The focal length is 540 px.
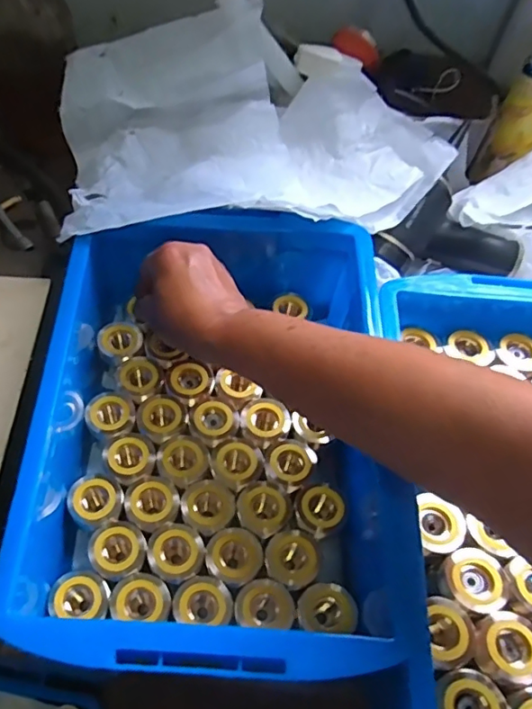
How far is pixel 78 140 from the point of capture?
1.796 feet

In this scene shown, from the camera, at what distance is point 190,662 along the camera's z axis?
0.27m

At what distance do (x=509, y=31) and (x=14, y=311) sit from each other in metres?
0.56

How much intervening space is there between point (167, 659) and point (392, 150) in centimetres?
48.1

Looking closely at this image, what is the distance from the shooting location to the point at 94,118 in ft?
1.78

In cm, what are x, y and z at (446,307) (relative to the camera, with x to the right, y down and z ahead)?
(14.7, -3.5, 47.6)

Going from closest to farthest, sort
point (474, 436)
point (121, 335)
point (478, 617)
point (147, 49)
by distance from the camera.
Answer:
point (474, 436) → point (478, 617) → point (121, 335) → point (147, 49)

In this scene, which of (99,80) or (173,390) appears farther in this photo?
(99,80)

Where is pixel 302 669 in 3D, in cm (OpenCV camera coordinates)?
(1.9, 16.8, 26.8)

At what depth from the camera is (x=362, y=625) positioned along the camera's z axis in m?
0.35

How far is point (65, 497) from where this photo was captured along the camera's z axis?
0.38 m

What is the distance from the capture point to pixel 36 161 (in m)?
0.58

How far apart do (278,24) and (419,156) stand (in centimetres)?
22.0

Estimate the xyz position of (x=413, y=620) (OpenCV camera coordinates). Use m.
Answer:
(0.081, 0.148, 0.289)

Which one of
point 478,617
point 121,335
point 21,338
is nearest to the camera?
point 478,617

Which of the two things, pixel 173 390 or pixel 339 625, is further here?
pixel 173 390

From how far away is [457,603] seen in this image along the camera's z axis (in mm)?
332

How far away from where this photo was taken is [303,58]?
55.6cm

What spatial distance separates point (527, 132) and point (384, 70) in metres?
0.16

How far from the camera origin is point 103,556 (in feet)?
1.16

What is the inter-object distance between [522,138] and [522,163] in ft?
0.08

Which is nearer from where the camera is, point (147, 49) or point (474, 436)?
point (474, 436)

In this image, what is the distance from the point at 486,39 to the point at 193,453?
0.53 m
